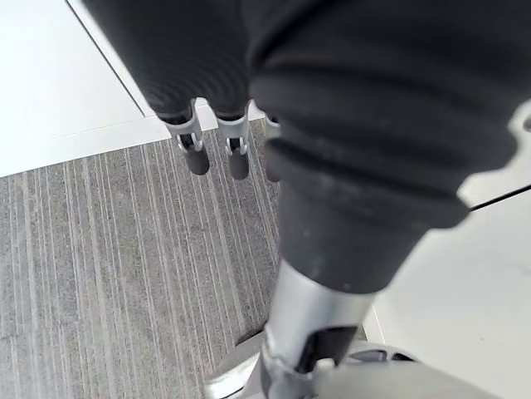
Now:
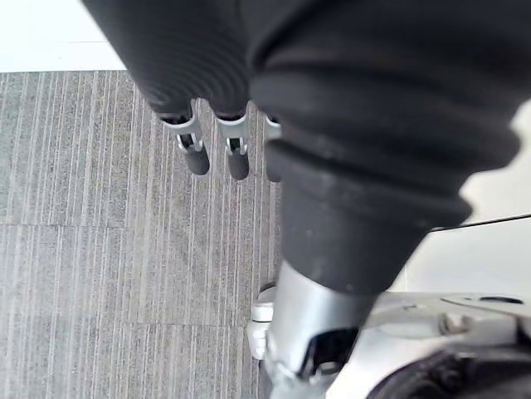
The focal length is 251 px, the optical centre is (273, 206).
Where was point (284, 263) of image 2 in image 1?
on the gripper
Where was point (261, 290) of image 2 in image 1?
[236, 345]
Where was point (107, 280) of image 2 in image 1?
[71, 383]
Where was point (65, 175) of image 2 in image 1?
[8, 282]
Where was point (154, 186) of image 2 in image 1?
[102, 268]
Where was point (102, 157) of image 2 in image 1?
[44, 254]
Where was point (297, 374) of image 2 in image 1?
moved
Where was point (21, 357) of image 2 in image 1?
out of view
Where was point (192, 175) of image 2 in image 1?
[140, 246]
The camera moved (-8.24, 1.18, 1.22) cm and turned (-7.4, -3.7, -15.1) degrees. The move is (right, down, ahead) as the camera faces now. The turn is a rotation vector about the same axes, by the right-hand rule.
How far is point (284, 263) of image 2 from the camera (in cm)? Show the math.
In image 1: it moves with the camera, so can't triangulate
Depth by eye ≈ 7.0 cm
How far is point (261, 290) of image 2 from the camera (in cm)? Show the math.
In image 1: (236, 345)
Lens distortion: small
Without the rotation = (236, 345) rotated by (7.4, 3.7, 15.1) degrees = (225, 293)
Disparity in x = 225 − 261 = -36 px
Pixels from centre = 225 − 273 = -48 px
Depth = (focal length × move right − pixels from centre × move ahead) ÷ disparity = (251 × (-8.24) − (-48) × 1.22) ÷ (-36) = (-2068.24 − (-58.56)) ÷ (-36) = -2009.68 ÷ (-36) = 55.8 cm
